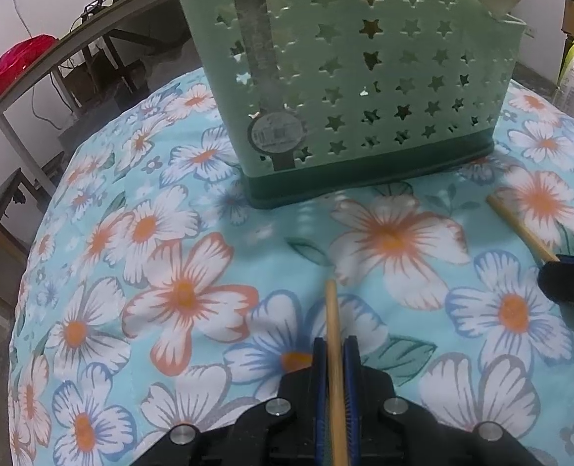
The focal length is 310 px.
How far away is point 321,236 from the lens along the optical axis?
0.146 m

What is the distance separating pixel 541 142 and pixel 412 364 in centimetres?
20.4

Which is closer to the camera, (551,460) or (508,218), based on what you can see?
(551,460)

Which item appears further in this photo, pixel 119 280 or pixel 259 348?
pixel 119 280

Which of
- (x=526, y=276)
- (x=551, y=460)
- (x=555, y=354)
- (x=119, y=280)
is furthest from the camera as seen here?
(x=119, y=280)

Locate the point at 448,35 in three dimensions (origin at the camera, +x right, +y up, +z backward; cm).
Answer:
(7.0, 9.7, -10.7)

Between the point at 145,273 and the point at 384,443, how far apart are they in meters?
0.141

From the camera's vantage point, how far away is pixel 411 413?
65 mm

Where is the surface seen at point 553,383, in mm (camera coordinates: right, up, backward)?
(109, -59, -77)

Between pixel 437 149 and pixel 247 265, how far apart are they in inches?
5.07

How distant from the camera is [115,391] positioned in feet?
0.384

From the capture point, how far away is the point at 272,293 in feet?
0.434

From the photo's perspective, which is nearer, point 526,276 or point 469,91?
point 526,276

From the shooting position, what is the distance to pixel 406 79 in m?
0.127

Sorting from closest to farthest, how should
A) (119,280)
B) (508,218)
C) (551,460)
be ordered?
(551,460) < (508,218) < (119,280)

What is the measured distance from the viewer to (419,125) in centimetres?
15.0

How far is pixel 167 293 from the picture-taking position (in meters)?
0.143

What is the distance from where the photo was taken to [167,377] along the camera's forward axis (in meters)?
0.117

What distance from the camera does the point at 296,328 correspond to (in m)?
0.120

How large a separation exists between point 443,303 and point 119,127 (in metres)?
0.385

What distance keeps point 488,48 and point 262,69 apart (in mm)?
117

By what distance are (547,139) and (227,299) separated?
256 mm

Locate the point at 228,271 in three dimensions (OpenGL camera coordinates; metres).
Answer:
(-0.028, -0.018, -0.144)
